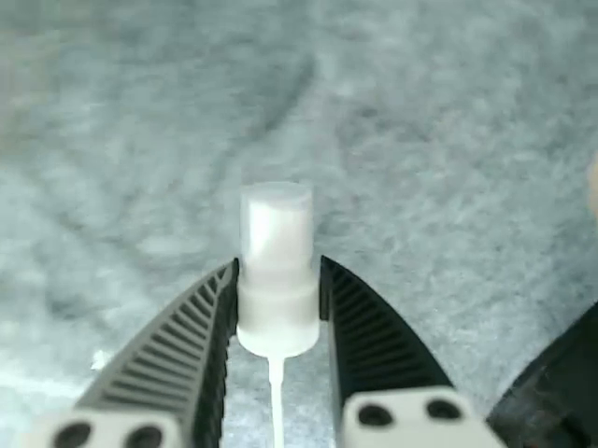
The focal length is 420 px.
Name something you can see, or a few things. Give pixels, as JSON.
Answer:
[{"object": "tube", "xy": [277, 402]}]

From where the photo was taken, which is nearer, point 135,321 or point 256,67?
point 256,67

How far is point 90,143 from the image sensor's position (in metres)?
0.153

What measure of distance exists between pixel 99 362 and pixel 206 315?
13.5cm

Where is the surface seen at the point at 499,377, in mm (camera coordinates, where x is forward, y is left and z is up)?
(210, -100, -72)

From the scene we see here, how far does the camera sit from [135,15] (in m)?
0.133

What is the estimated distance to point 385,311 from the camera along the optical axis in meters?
0.110

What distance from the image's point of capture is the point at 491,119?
0.148 meters

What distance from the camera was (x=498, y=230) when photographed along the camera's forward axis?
170mm

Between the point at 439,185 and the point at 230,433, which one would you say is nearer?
the point at 439,185

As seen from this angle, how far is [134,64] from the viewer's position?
140 mm

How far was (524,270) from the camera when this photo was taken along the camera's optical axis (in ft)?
0.589

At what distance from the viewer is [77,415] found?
0.075m

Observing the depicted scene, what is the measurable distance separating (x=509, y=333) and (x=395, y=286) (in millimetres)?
61

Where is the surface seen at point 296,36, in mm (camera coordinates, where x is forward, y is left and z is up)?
(136, 1, 63)

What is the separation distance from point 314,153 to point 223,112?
0.035 m

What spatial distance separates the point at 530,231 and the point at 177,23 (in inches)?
5.97
